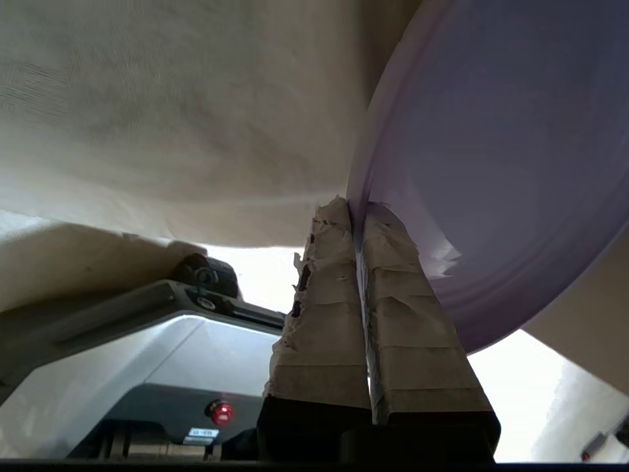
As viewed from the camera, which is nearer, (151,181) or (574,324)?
(151,181)

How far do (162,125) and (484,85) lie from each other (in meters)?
0.12

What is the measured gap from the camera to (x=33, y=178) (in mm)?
152

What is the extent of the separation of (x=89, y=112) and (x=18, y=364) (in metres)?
0.38

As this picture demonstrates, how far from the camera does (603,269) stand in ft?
0.91

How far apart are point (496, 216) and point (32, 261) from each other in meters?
0.58

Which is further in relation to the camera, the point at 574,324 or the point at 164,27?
the point at 574,324

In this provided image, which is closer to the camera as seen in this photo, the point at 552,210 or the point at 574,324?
the point at 552,210

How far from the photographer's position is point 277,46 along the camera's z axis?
0.15 m

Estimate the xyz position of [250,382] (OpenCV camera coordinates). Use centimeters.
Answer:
(-7.9, 18.2, 52.6)

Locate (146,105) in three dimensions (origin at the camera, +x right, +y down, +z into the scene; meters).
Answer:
(-0.057, -0.044, 0.146)

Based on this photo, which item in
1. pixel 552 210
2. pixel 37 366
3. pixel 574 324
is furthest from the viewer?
pixel 37 366

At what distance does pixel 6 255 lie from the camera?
54.3 cm

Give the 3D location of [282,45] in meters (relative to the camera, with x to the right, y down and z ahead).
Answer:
(-0.011, -0.065, 0.148)

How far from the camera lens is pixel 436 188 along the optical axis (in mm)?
182

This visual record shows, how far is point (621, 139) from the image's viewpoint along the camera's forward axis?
0.21 metres

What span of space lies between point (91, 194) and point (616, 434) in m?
3.02

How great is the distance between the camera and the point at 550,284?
0.23 metres

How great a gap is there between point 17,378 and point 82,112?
0.37 metres

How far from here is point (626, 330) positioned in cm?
26.0

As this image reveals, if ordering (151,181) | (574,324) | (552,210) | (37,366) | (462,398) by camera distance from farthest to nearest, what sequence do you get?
(37,366)
(574,324)
(552,210)
(151,181)
(462,398)

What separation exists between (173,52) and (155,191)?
5.7cm

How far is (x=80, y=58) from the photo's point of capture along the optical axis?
12.8 centimetres
